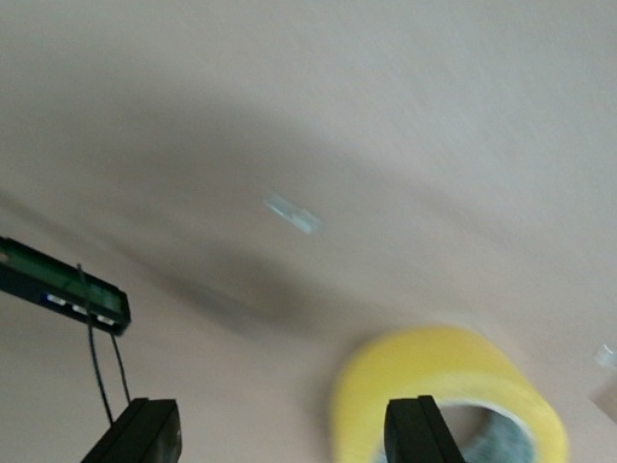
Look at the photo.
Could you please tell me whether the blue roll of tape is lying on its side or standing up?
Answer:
The roll is yellow, not blue.
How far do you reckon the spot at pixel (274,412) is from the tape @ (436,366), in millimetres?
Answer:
101 millimetres
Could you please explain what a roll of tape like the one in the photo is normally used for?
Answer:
It is normally used for sticking, sealing or holding things together.
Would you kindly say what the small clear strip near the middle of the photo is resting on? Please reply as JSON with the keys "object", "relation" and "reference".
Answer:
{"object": "small clear strip", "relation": "on", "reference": "pale surface"}
